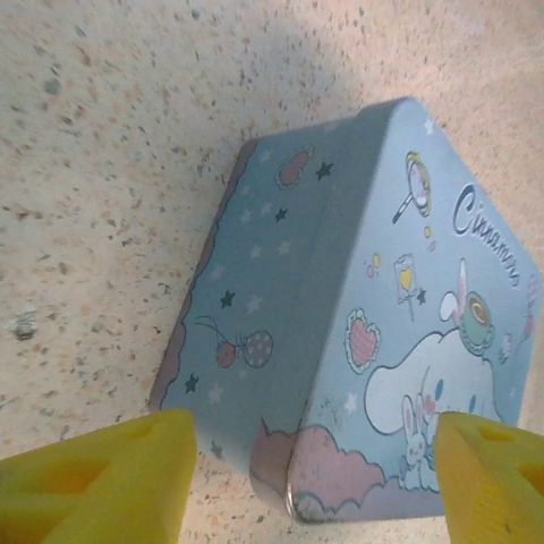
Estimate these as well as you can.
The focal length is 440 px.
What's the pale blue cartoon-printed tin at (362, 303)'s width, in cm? Best guess: 12.4 centimetres.
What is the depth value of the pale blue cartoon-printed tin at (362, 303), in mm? Maybe 124 millimetres.
